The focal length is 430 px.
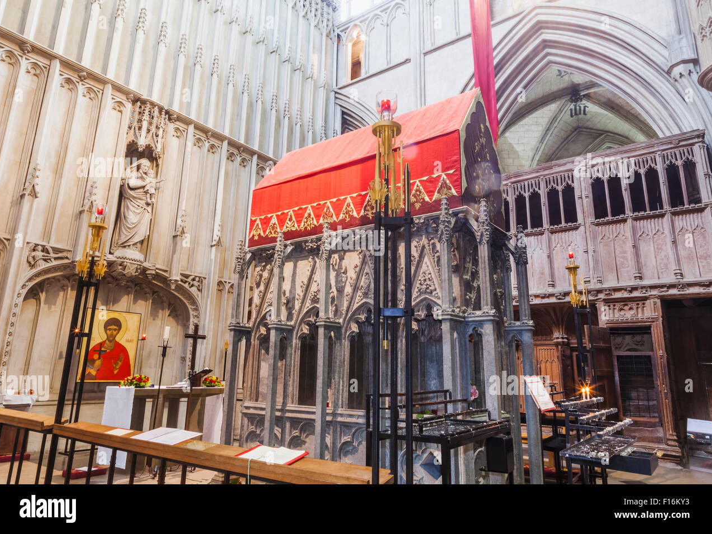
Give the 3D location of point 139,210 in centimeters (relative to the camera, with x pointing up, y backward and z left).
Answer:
(120, -905, 459)

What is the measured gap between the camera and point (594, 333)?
10605mm

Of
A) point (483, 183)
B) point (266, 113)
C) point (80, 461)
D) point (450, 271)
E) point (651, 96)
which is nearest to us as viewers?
point (450, 271)

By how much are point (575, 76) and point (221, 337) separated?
1313 centimetres

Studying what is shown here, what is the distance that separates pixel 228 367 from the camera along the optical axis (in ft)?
17.2

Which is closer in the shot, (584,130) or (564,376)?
(564,376)

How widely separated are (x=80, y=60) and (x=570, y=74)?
13.4m

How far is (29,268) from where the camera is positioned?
7.50m

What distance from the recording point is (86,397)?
796 centimetres

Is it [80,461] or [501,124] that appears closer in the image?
[80,461]

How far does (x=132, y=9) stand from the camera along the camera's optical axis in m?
9.84

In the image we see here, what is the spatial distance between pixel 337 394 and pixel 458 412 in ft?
5.65

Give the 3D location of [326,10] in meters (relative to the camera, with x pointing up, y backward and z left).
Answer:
(9.07, -15.13, 1.05)

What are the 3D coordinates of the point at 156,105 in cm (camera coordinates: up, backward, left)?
(367, -971, 454)

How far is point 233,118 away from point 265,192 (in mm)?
6711

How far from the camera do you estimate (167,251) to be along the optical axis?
9595 millimetres

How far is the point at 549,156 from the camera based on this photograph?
54.5 ft

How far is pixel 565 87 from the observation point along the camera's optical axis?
14.1m

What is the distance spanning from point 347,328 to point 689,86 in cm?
967

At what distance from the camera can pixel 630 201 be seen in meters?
9.65

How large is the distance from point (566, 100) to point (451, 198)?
43.4 ft

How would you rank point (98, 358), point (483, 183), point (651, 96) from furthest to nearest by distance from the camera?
point (651, 96) > point (98, 358) > point (483, 183)

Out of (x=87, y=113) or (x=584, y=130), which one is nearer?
(x=87, y=113)
